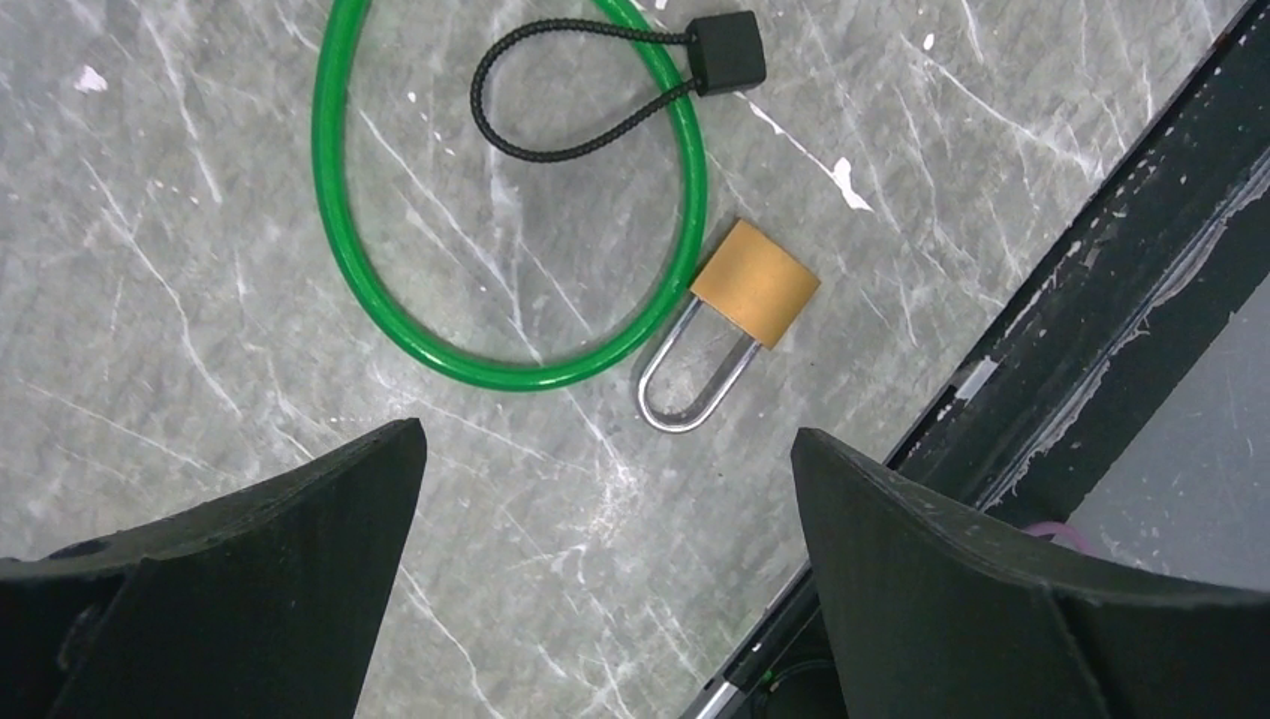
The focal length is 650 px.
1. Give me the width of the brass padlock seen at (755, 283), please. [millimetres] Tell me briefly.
Measured across, the brass padlock seen at (755, 283) comes to 47 mm.
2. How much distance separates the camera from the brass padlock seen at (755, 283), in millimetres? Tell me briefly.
The brass padlock seen at (755, 283) is at a depth of 330 mm.
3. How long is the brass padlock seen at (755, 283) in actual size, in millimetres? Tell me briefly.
At its longest, the brass padlock seen at (755, 283) measures roughly 114 mm.
